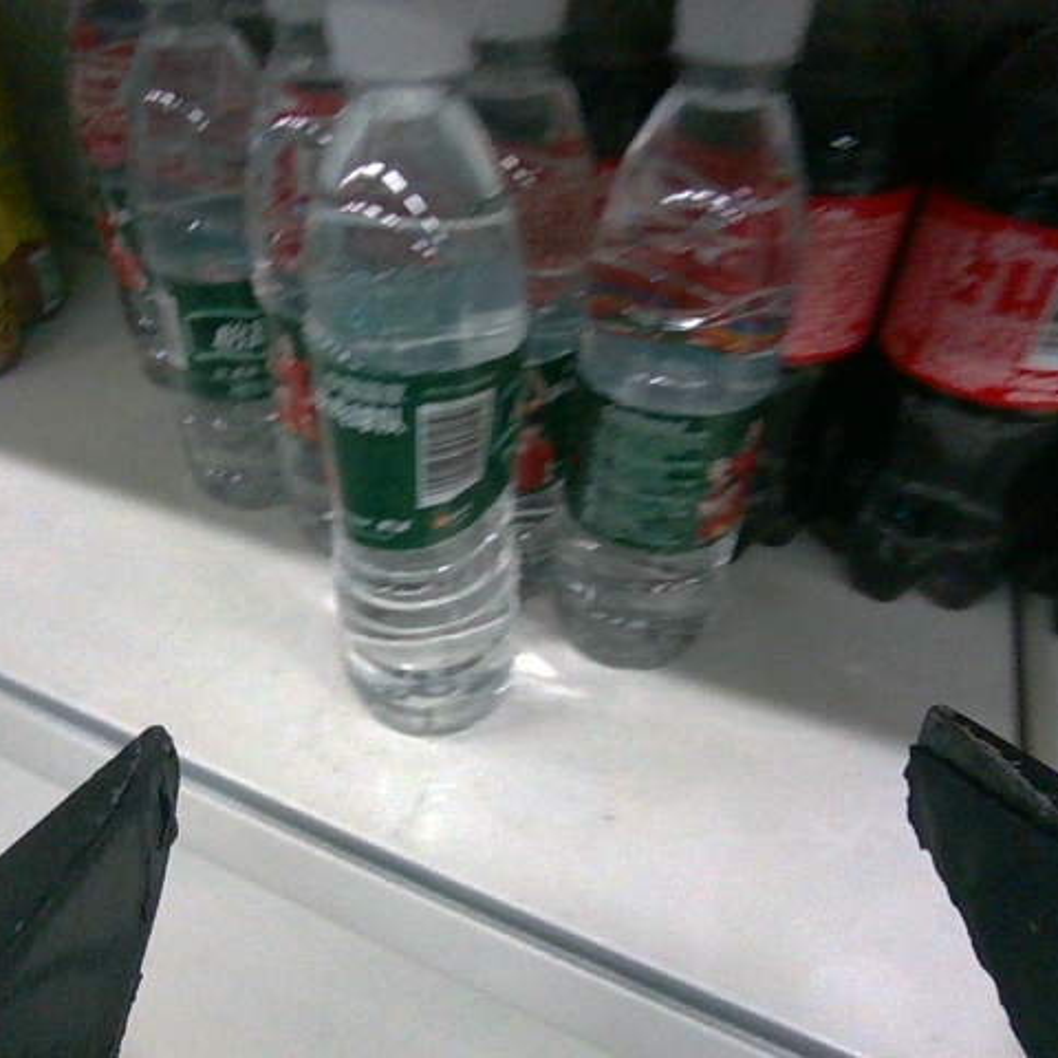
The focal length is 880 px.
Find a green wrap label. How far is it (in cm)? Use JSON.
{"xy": [422, 441], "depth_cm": 22.6}
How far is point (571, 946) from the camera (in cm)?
26.6
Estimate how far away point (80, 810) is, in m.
0.083
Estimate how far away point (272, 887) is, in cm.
30.7
